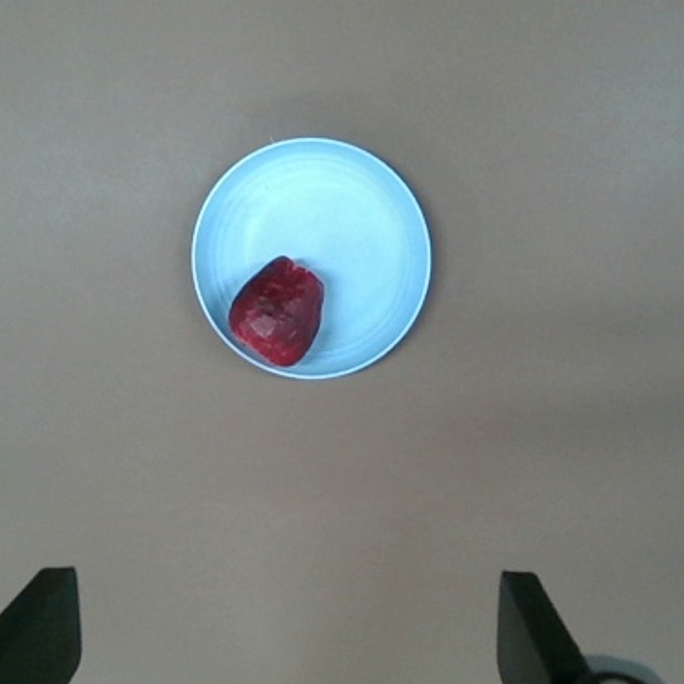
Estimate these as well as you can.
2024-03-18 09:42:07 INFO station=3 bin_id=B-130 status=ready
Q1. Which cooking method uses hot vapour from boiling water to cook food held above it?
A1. Steaming

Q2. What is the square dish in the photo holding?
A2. The dish is round, not square, and it holds a single dark red object.

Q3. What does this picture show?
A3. A dark red, apple-like object rests on a round light blue dish on a plain brownish-grey surface, with two dark gripper fingers at the bottom corners.

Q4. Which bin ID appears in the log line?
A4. The bin ID is B-130.

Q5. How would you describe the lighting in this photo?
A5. Soft and fairly even

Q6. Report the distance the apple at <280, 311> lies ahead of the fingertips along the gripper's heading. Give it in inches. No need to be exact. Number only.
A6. 16

